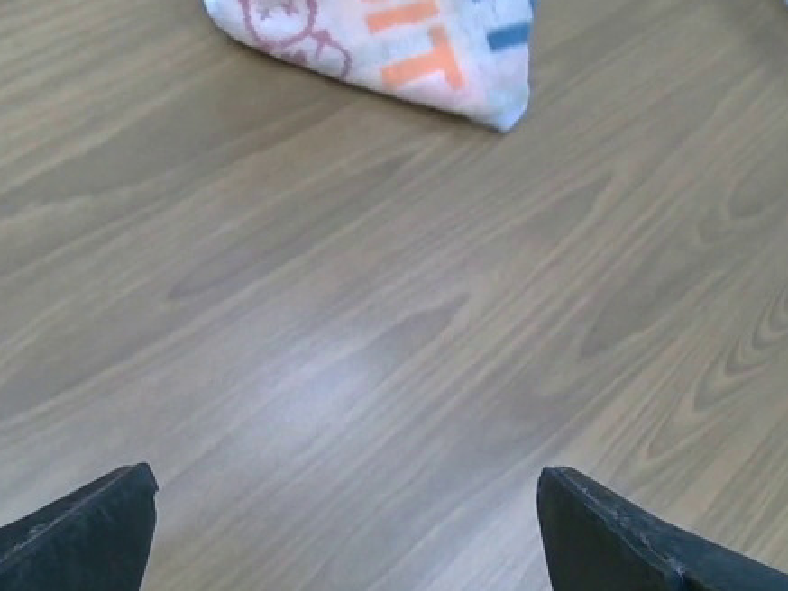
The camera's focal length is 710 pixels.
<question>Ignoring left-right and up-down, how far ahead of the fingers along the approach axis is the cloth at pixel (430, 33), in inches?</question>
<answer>11.7 inches.</answer>
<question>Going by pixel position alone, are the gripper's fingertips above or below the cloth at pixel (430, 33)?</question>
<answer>Below.</answer>
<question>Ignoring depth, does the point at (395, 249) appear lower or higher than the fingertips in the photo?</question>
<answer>Higher.</answer>
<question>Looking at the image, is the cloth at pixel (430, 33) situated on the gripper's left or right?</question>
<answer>Right.</answer>
